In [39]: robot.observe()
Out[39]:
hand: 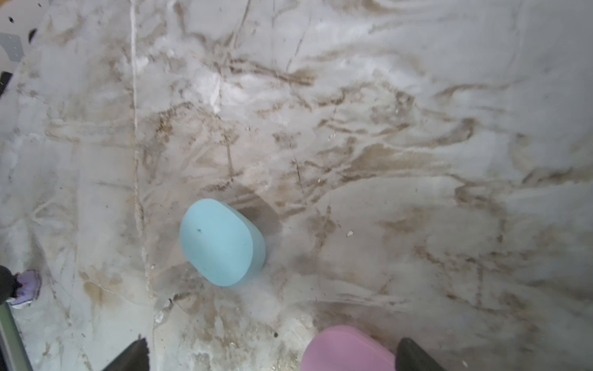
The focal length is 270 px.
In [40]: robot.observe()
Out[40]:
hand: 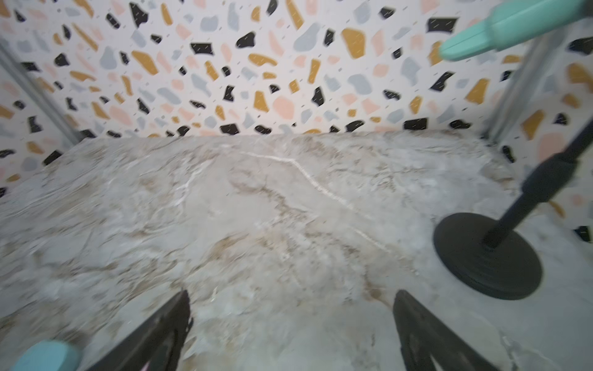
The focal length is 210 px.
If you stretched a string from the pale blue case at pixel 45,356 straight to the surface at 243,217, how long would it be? 26.6 centimetres
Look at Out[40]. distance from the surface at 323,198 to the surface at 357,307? 17.6 centimetres
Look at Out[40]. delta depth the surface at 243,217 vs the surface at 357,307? 11.8 centimetres
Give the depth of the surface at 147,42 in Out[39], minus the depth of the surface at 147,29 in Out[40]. -20.1 centimetres
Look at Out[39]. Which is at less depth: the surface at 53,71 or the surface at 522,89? The surface at 522,89
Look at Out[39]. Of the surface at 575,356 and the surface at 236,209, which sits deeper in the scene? The surface at 236,209
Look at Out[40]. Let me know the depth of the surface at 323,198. 38.6 centimetres
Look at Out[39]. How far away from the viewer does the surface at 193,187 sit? 20.5 centimetres
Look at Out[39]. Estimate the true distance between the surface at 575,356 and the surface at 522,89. 11.6 centimetres
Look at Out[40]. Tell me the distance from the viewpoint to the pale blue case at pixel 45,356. 23.1 centimetres
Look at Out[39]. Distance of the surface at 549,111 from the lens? 14.4 centimetres
